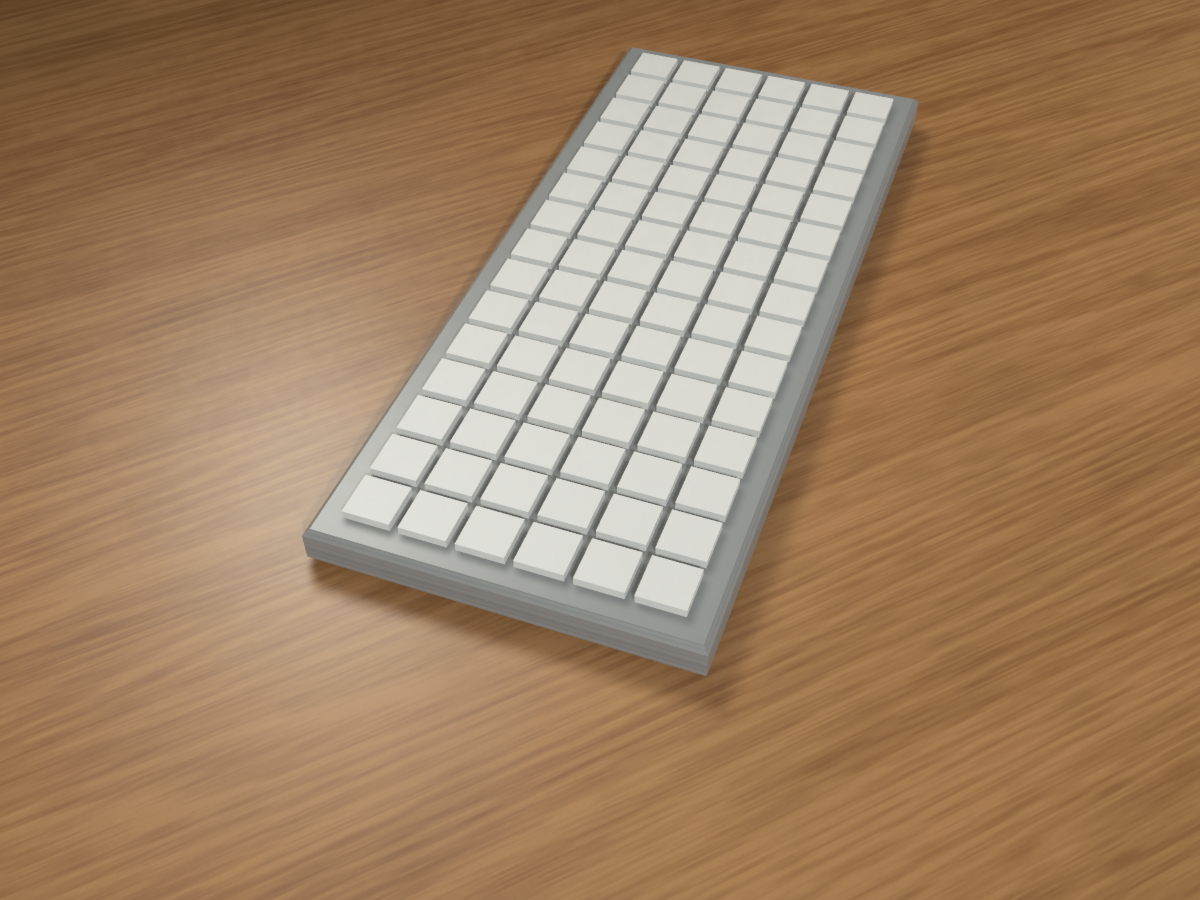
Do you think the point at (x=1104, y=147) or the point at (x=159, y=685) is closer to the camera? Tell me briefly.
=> Should be the point at (x=159, y=685).
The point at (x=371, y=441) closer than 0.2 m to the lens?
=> no
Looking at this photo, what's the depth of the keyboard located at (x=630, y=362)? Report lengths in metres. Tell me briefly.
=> Maybe 0.46 m.
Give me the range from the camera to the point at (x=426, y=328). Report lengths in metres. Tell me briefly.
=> Roughly 0.50 m from the viewpoint.
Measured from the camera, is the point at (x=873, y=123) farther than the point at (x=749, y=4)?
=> no
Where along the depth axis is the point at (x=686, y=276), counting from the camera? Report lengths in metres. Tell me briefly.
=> 0.49 m or so.
